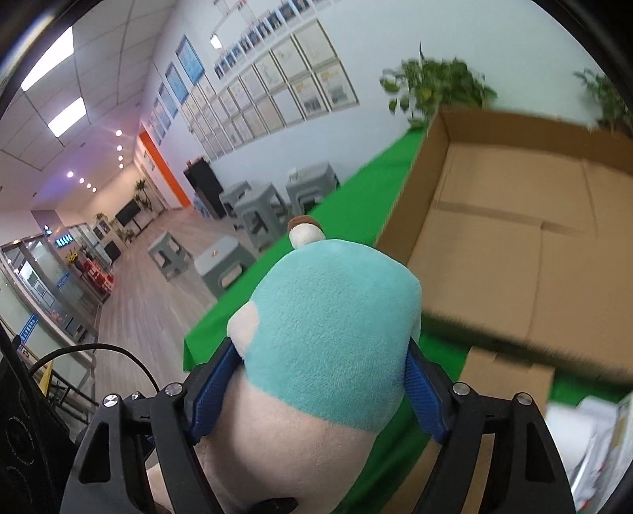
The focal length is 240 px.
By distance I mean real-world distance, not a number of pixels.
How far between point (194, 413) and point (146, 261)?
5.413 metres

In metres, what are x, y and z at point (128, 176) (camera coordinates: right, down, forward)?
(-6.222, -3.219, 5.772)

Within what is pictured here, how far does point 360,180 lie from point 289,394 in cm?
66.2

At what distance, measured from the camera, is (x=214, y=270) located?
1.511 meters

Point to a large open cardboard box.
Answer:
[514, 229]

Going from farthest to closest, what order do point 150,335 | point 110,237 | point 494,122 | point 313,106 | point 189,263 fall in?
1. point 110,237
2. point 189,263
3. point 150,335
4. point 313,106
5. point 494,122

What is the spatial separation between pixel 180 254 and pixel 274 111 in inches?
89.18

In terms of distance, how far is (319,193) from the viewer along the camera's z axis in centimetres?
167.8

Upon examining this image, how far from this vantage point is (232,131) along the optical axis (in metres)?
2.478

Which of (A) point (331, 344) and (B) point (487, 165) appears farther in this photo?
(B) point (487, 165)

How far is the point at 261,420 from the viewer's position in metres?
0.075

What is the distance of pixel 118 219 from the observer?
19.195 feet

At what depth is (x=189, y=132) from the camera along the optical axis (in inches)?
121.93

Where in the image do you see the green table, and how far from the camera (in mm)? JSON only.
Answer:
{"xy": [356, 205], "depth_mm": 540}

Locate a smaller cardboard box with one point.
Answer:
(502, 379)

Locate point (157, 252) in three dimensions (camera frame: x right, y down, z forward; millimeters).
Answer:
(-2197, -303, 2843)

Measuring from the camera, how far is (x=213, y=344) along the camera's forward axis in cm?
38.3

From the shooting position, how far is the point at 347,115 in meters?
1.444

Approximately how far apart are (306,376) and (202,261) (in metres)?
1.766

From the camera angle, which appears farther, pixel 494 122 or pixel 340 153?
pixel 340 153
